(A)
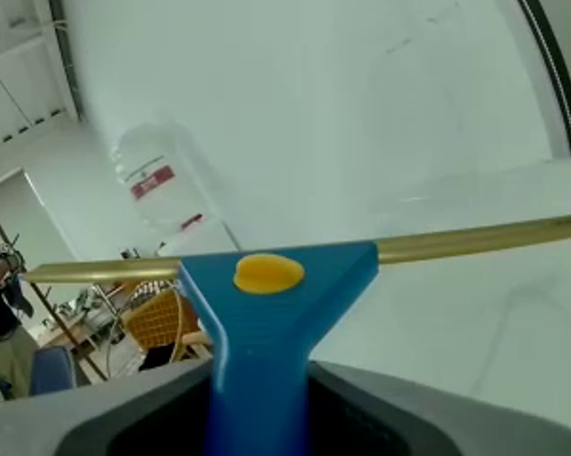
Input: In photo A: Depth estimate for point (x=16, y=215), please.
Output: The depth is 283.6 centimeters.
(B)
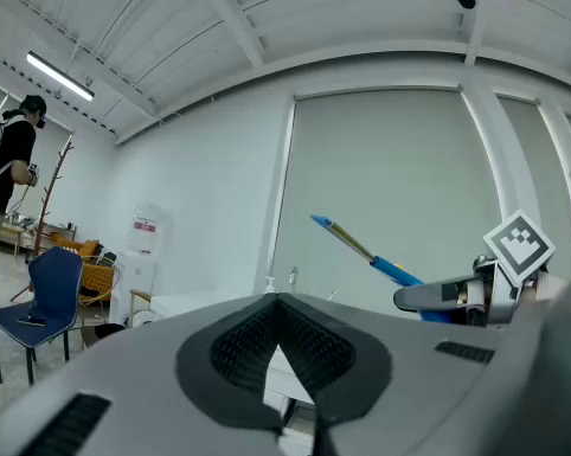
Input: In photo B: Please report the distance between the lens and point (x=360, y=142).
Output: 116.3 centimeters or so.
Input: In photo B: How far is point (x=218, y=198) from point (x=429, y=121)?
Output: Best guess: 171.7 centimeters.
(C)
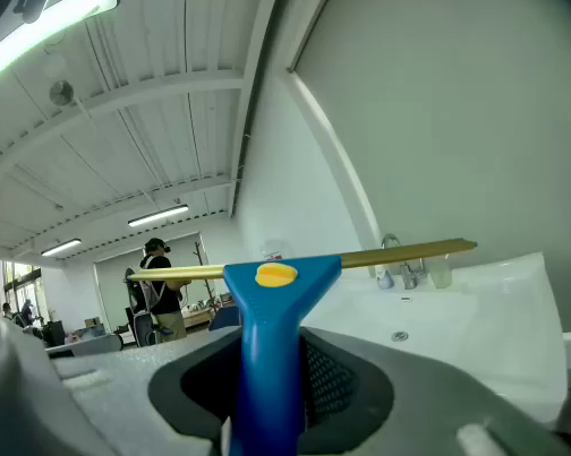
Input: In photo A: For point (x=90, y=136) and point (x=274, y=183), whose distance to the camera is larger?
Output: Probably point (x=90, y=136).
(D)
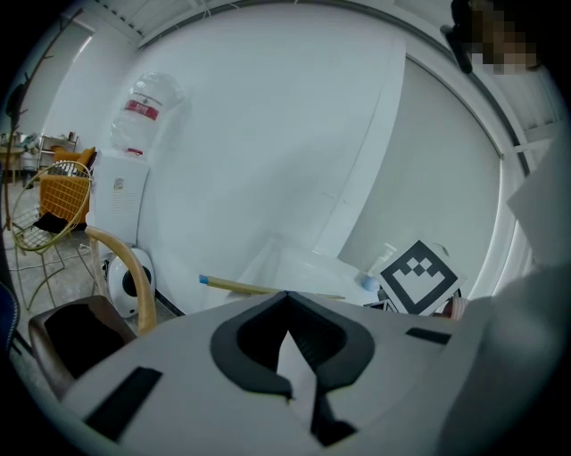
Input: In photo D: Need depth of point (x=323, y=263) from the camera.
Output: Looks like 46.1 centimeters.
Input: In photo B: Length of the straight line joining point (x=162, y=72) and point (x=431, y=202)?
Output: Roughly 293.3 centimeters.
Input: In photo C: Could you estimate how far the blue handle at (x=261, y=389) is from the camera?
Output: I'd estimate 5.7 centimeters.
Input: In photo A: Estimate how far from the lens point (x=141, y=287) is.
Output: Roughly 278.9 centimeters.
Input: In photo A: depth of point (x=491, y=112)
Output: It's roughly 27.9 centimeters from the lens.
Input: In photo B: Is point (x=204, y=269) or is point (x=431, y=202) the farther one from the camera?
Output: Point (x=204, y=269), it's more distant.
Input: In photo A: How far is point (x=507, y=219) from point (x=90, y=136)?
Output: They're about 415.5 centimeters apart.
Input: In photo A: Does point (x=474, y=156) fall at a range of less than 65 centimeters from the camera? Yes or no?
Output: Yes
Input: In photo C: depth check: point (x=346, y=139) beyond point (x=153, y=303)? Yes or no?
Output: No
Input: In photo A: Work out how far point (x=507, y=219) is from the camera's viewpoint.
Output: 33.1 centimeters from the camera.
